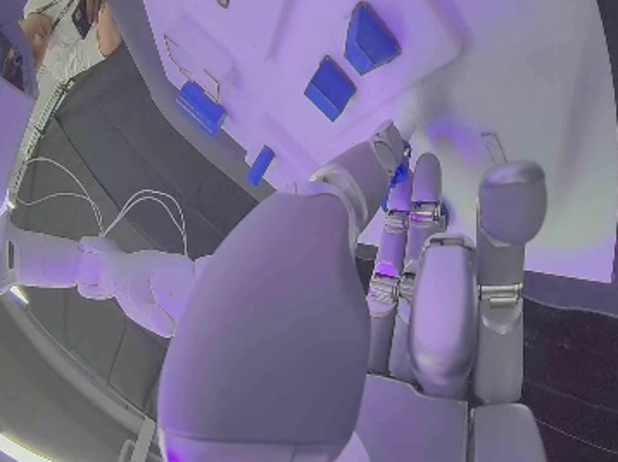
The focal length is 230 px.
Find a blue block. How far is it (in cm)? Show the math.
Location: (370, 45)
Edge pixels: (351, 22), (382, 63)
Size in the image = √((382 − 351)² + (63 − 22)²) = 51 px
True size ≈ 1.8 cm
Distance = focal length × true size / size in the image = 230 × 1.8 / 51 = 8.1 cm
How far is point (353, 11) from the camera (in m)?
0.082
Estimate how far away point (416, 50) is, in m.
0.082
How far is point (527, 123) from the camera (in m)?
0.081
